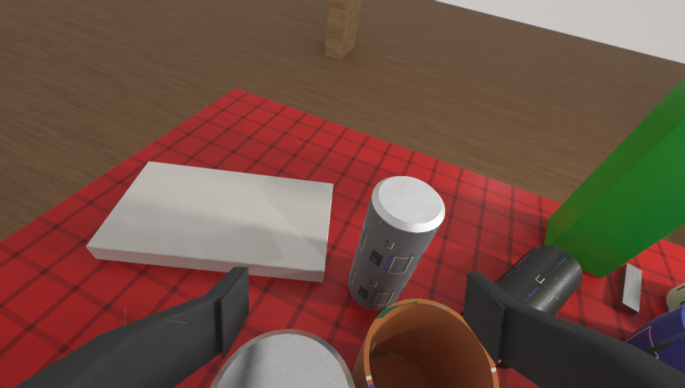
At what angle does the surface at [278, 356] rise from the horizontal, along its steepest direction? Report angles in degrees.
0
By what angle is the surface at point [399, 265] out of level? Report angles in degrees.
90
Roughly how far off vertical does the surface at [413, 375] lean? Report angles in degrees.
90
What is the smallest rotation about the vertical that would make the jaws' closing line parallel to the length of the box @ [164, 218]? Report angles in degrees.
2
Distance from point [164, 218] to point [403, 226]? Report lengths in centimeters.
24.7
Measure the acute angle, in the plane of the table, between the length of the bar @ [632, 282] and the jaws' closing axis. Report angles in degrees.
52
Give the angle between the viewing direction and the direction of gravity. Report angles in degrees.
44
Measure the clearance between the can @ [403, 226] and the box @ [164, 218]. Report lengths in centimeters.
2.5
